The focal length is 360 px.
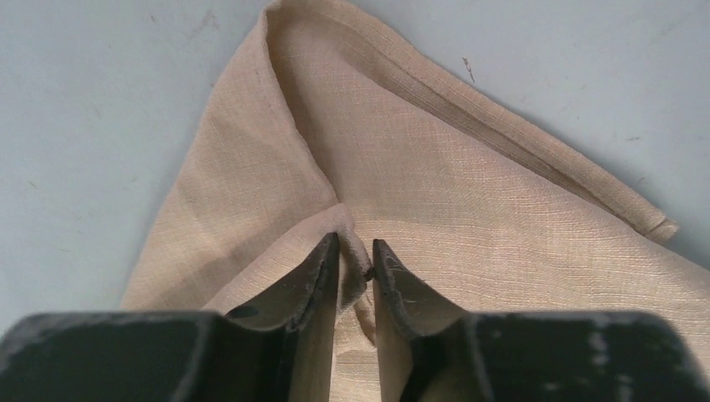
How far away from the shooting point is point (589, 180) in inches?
5.47

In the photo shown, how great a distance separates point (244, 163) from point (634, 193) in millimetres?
160

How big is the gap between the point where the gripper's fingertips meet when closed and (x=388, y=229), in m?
0.018

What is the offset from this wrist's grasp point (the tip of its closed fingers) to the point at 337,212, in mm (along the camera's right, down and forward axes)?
(-7, -14, 5)

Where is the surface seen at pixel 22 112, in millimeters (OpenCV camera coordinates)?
(-182, -49, 195)

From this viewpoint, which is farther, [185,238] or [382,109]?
[185,238]

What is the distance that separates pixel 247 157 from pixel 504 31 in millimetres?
117

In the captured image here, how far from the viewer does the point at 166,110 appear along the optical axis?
175 mm

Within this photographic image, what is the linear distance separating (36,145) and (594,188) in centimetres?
27.8

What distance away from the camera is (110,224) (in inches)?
7.90

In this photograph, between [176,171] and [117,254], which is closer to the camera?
[176,171]

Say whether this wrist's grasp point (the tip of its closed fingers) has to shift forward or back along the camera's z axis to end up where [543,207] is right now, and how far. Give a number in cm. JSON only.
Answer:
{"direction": "back", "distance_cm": 1.8}

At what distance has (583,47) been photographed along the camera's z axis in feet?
0.432

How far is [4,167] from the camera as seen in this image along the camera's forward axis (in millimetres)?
207

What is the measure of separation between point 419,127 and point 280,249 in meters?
0.078

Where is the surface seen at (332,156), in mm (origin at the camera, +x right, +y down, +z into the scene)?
(-10, -20, 153)

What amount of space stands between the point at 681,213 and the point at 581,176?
41 millimetres

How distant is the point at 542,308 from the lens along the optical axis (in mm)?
147

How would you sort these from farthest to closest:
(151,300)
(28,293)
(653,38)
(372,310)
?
(28,293) > (151,300) > (372,310) > (653,38)

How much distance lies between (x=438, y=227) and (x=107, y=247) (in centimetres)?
18.7

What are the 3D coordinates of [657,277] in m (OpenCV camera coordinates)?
(0.107, 0.027, 0.127)

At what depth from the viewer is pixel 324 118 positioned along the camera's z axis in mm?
149

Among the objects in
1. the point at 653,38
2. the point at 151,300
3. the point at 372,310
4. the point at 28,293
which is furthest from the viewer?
the point at 28,293

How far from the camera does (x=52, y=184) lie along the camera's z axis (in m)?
0.203

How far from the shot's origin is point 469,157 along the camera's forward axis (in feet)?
0.443

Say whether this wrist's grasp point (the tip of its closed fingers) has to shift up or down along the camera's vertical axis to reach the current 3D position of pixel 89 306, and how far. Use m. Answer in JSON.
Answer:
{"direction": "down", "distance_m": 0.046}

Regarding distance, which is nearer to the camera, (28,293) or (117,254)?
(117,254)
